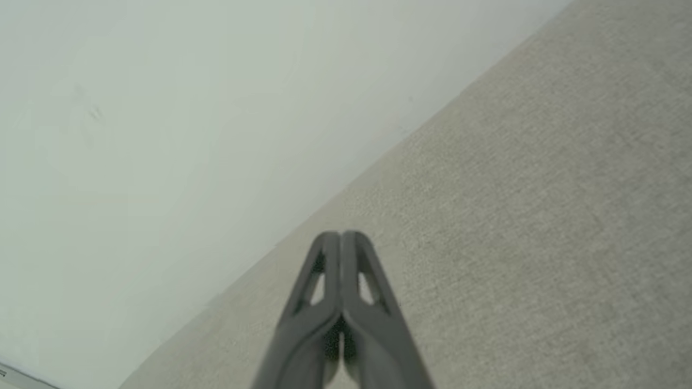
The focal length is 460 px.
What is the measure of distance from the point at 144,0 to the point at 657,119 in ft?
1.731

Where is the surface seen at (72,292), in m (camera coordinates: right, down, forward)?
(-0.493, 0.177, 0.803)

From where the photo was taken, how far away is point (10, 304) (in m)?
0.831

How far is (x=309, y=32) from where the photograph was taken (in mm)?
545

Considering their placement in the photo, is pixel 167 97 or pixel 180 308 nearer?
pixel 167 97

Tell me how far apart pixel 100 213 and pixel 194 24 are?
0.345 m

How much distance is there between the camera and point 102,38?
557 millimetres

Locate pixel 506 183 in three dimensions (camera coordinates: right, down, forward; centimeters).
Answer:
(9.4, -0.7, 27.3)

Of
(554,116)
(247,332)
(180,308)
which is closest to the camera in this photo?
(554,116)

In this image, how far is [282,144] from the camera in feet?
2.051

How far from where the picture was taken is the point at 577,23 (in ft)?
1.110

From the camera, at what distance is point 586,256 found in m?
0.200

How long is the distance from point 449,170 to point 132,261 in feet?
2.032

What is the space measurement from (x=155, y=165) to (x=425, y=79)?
391 mm

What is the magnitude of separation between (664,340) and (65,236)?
809mm

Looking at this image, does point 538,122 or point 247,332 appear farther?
point 247,332

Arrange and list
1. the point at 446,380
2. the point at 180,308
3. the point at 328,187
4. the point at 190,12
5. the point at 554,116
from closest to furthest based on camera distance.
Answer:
the point at 446,380 < the point at 554,116 < the point at 190,12 < the point at 328,187 < the point at 180,308

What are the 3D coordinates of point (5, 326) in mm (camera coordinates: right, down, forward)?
(-678, 262, 869)

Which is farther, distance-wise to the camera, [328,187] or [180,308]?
[180,308]

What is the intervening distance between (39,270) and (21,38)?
1.355 ft

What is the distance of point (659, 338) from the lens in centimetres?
15.9

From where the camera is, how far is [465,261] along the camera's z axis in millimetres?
254

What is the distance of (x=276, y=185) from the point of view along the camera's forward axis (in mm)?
661
